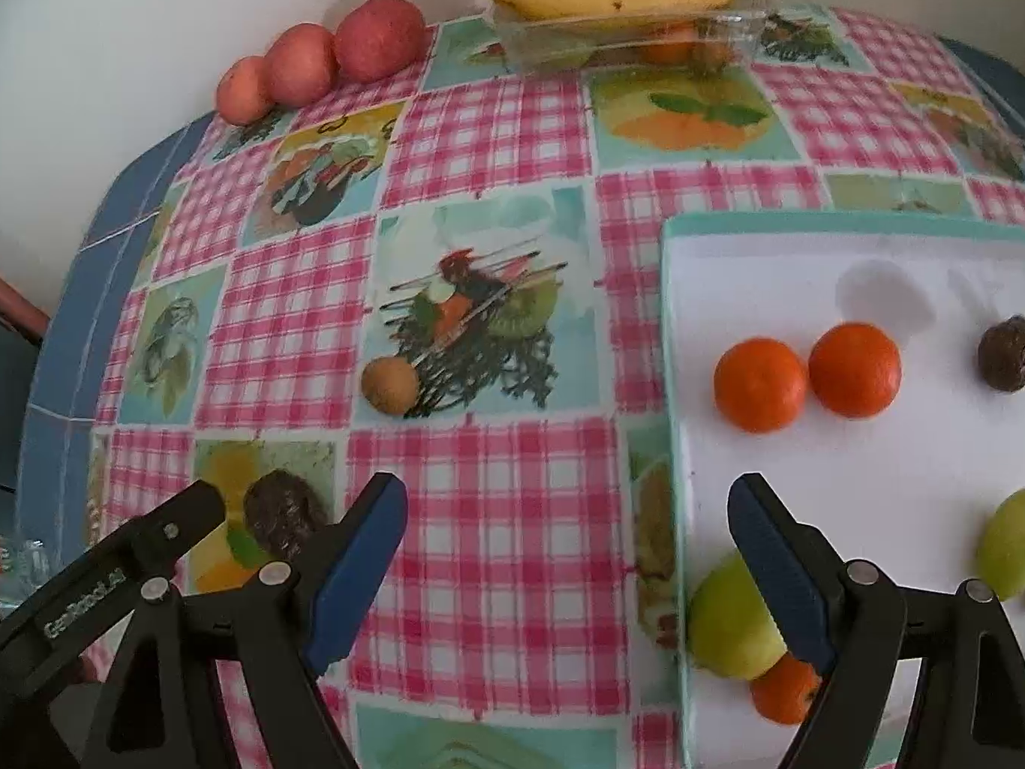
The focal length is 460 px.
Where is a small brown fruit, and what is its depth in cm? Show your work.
Pixel: (389, 379)
Edge pixels: (389, 356), (389, 414)
Span in pixels = 414 - 356 = 58 px
True span ≈ 2.4 cm
Depth = focal length · true span / span in pixels = 460 · 2.4 / 58 = 19.0 cm
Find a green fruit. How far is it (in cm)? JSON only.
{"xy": [735, 640], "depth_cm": 11.2}
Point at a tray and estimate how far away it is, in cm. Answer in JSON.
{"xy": [910, 484], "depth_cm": 14.8}
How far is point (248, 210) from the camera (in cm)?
26.7
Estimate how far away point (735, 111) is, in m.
0.23
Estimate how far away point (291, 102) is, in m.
0.31
